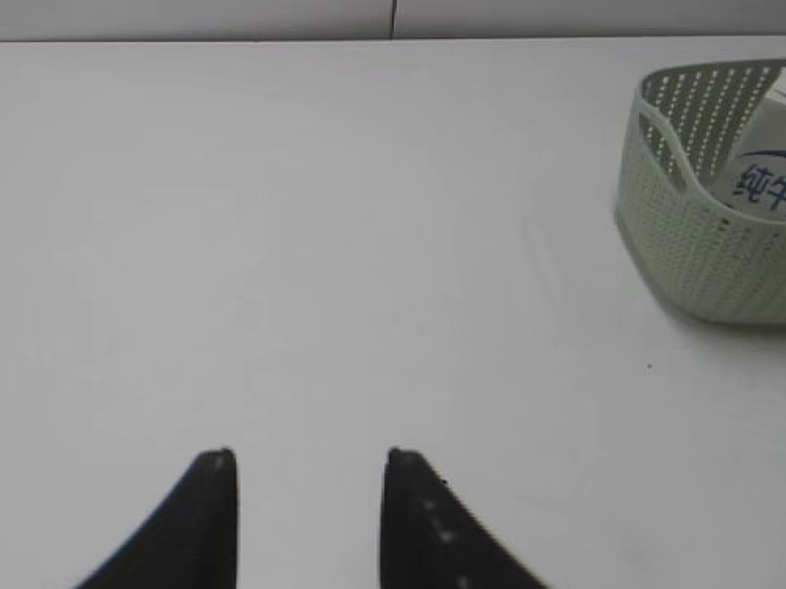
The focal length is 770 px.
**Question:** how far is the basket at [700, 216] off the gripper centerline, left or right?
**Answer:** right by 19.3 centimeters

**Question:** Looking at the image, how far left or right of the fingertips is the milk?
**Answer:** right by 25.5 centimeters

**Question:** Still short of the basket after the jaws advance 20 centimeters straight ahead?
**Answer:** yes

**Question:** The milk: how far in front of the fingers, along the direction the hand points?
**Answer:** roughly 32.2 centimeters

